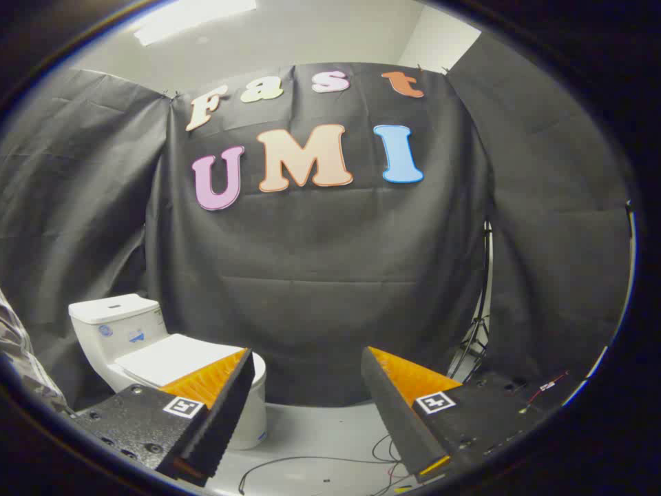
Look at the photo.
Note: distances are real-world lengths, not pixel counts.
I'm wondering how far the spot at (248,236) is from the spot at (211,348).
0.523 metres

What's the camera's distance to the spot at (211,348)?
0.643 metres

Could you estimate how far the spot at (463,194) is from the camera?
0.795 metres

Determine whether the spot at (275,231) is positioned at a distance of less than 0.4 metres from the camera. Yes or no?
No

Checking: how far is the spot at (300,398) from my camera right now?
0.798 metres

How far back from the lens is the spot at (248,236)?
0.838 metres

